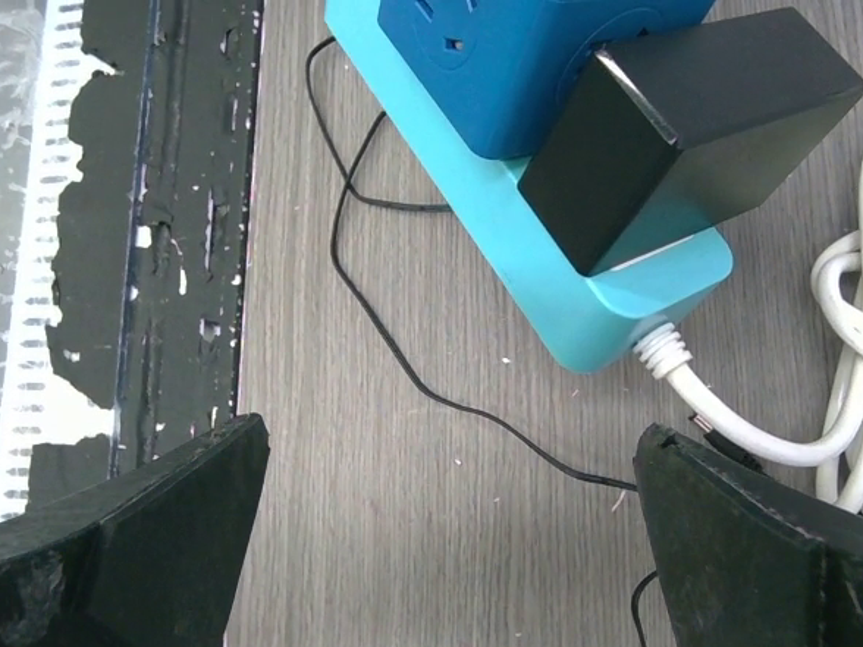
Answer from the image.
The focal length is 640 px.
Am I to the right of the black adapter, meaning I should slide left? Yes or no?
No
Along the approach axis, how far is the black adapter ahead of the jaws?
1.5 inches
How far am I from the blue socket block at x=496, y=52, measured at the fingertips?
3.4 inches
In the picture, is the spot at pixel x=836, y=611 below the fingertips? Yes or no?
Yes
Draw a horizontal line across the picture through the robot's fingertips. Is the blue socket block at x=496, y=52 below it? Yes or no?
No
